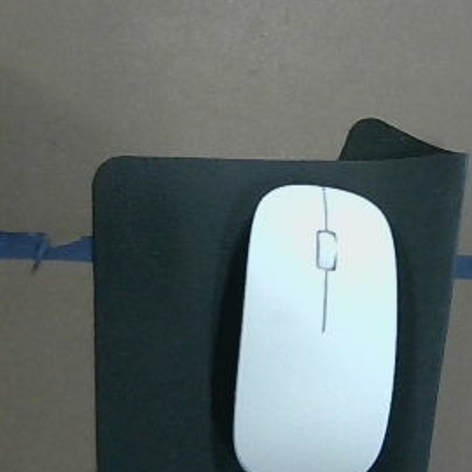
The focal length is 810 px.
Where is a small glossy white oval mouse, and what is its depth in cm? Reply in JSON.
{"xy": [315, 380], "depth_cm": 28.9}
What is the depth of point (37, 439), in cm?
28.3
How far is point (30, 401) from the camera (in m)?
0.284
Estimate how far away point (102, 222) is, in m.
0.299
